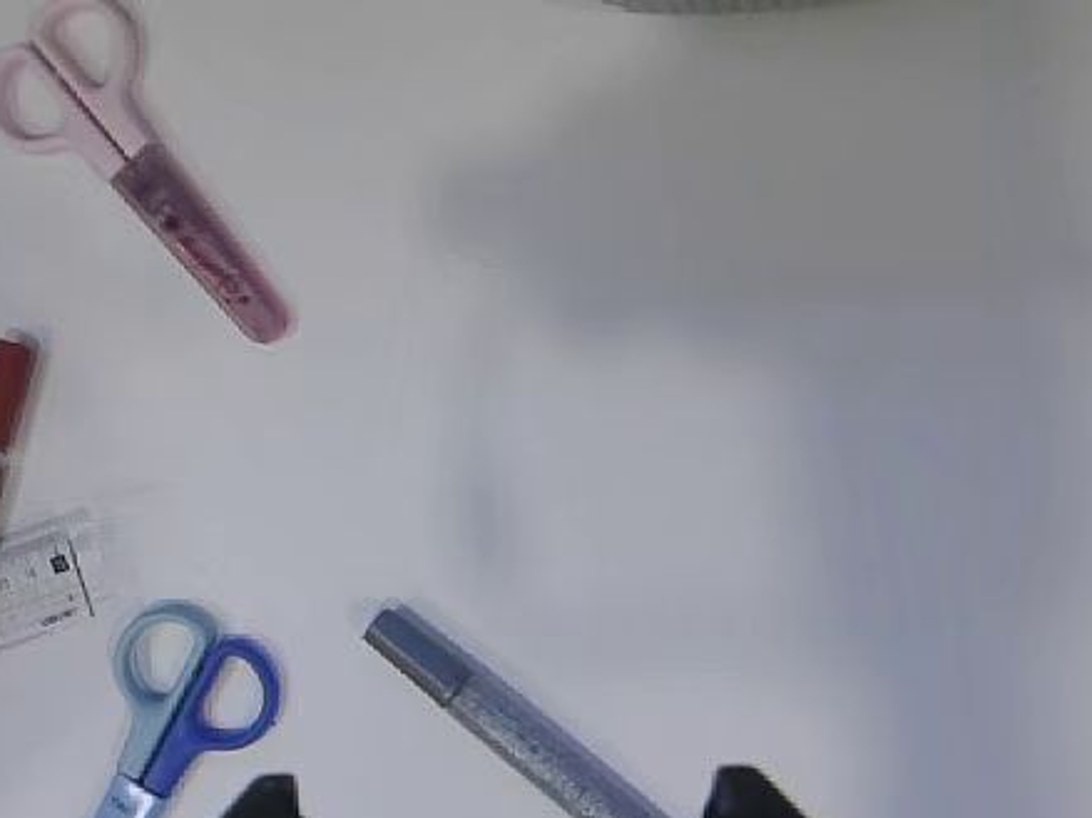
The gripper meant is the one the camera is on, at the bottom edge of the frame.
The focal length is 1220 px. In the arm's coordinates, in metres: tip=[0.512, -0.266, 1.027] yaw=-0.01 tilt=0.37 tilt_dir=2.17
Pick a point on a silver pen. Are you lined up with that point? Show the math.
Silver pen: at (521, 734)
Spot straight below the gripper: (657, 541)
Error right in the image ≈ -0.037 m
Error up in the image ≈ -0.055 m
Image right, in the arm's axes = (cos(yaw), sin(yaw)) = (cos(-0.01), sin(-0.01)) = (1.000, -0.010)
Image up, in the arm's axes = (-sin(yaw), cos(yaw)) = (0.010, 1.000)
Move = error right × image right + error up × image up = -0.037 × (1.000, -0.010) + (-0.055) × (0.010, 1.000) = (-0.038, -0.055) m
Target = tip + move = (0.512, -0.266) + (-0.038, -0.055) = (0.474, -0.321) m
Length of the move = √((-0.038)² + (-0.055)²) = 0.067 m
Lined up (within 0.02 m)? 0.067 ≥ 0.02, so no
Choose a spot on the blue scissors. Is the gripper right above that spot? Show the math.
Blue scissors: at (172, 732)
Spot straight below the gripper: (657, 541)
Error right in the image ≈ -0.147 m
Error up in the image ≈ -0.061 m
Image right, in the arm's axes = (cos(yaw), sin(yaw)) = (cos(-0.01), sin(-0.01)) = (1.000, -0.010)
Image up, in the arm's axes = (-sin(yaw), cos(yaw)) = (0.010, 1.000)
Move = error right × image right + error up × image up = -0.147 × (1.000, -0.010) + (-0.061) × (0.010, 1.000) = (-0.148, -0.060) m
Target = tip + move = (0.512, -0.266) + (-0.148, -0.060) = (0.364, -0.326) m
Length of the move = √((-0.148)² + (-0.060)²) = 0.160 m
Lined up (within 0.02 m)? 0.160 ≥ 0.02, so no
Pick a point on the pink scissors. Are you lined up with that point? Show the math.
Pink scissors: at (100, 125)
Spot straight below the gripper: (657, 541)
Error right in the image ≈ -0.172 m
Error up in the image ≈ 0.123 m
Image right, in the arm's axes = (cos(yaw), sin(yaw)) = (cos(-0.01), sin(-0.01)) = (1.000, -0.010)
Image up, in the arm's axes = (-sin(yaw), cos(yaw)) = (0.010, 1.000)
Move = error right × image right + error up × image up = -0.172 × (1.000, -0.010) + 0.123 × (0.010, 1.000) = (-0.171, 0.125) m
Target = tip + move = (0.512, -0.266) + (-0.171, 0.125) = (0.341, -0.141) m
Length of the move = √((-0.171)² + 0.125²) = 0.212 m
Lined up (within 0.02 m)? 0.212 ≥ 0.02, so no
